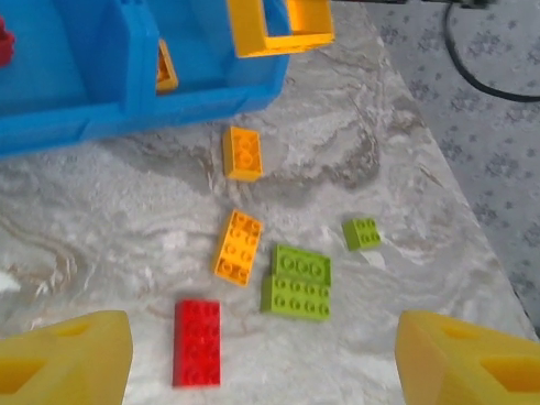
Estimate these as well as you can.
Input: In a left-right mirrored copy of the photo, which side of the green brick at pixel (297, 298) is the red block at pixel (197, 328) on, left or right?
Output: right
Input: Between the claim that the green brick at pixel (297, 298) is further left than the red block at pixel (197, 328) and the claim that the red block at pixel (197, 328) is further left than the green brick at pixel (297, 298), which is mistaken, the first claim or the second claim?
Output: the first claim
